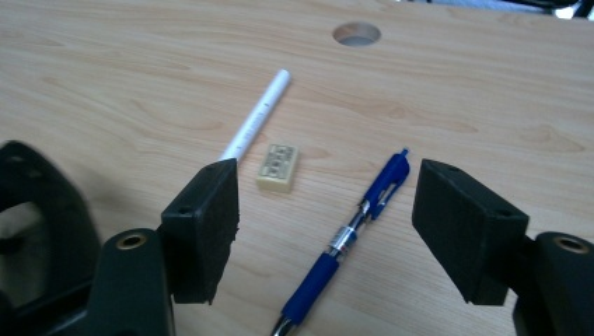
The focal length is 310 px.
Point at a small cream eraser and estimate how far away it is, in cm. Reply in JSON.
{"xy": [278, 170], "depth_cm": 20.0}
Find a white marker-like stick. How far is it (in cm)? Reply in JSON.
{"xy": [245, 135], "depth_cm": 22.5}
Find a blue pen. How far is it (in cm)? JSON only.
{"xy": [390, 178], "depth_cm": 19.4}
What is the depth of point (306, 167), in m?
0.22
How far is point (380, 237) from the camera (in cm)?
18.0
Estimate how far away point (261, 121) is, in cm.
23.6
